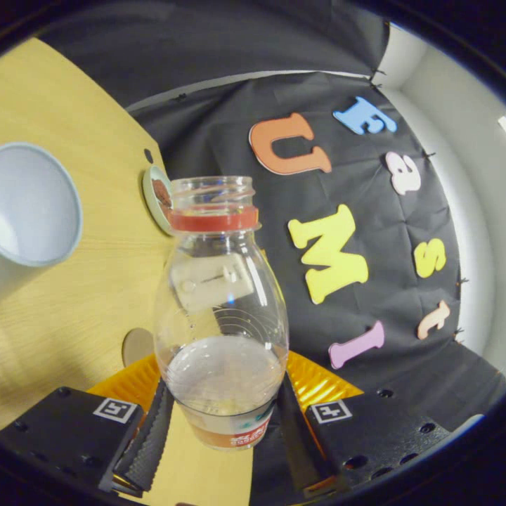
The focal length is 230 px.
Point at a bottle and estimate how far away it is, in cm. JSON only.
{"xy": [220, 331], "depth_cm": 8.3}
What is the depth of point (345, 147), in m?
0.80
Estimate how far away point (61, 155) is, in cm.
28.6
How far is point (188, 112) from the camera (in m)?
0.78
